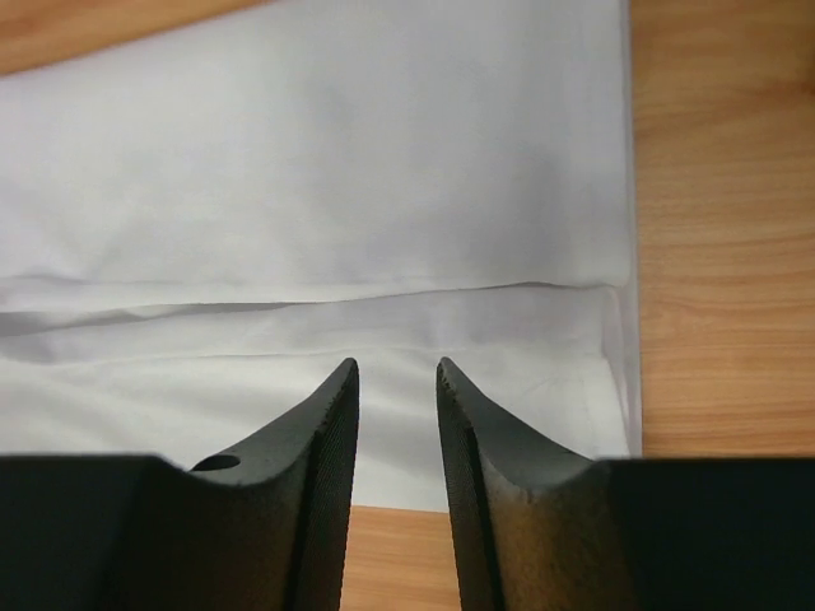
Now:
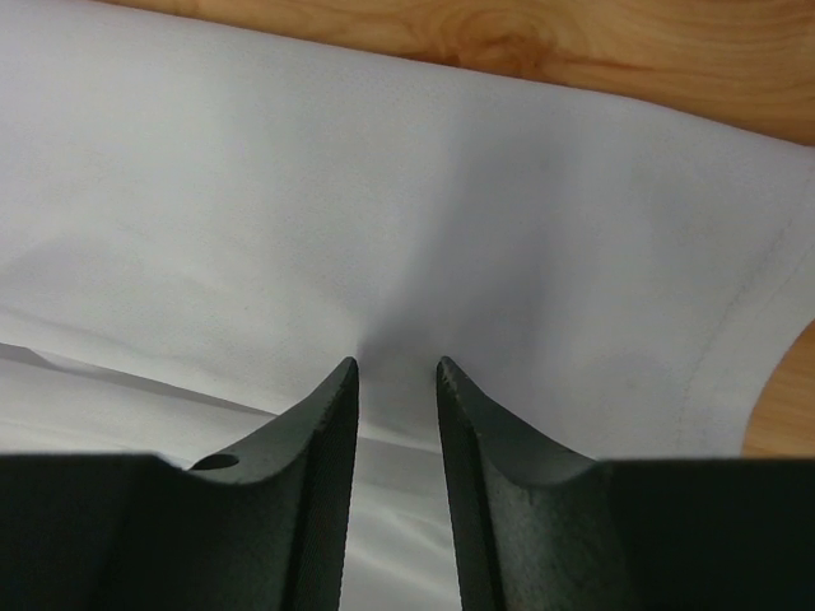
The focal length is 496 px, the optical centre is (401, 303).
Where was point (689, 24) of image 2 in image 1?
out of view
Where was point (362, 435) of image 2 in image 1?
[365, 326]
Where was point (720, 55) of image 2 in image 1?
out of view
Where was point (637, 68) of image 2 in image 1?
out of view
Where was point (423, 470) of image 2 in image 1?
[421, 344]
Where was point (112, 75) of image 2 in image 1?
[132, 113]
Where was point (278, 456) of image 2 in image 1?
on the gripper
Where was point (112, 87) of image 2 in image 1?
[134, 120]
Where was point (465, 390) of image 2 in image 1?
on the gripper
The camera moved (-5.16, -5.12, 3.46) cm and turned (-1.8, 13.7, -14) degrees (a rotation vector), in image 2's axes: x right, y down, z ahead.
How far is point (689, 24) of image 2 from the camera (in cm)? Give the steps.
Same point in image 1: out of view, so can't triangulate
Estimated depth ≈ 11.0 cm
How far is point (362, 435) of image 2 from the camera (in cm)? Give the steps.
Same point in image 1: (365, 326)
Lens distortion: small
Corrected for the turn = (365, 326) rotated by (1.8, -13.7, 14) degrees = (240, 286)
Shift in y = 286 - 435 = -149 px
Pixels from centre = 286 - 303 = -17 px
Depth = (focal length * move down - pixels from centre * move ahead) / shift = (496 * (-5.12) - (-17) * 3.46) / (-149) = (-2539.52 - (-58.82)) / (-149) = -2480.7 / (-149) = 16.6 cm
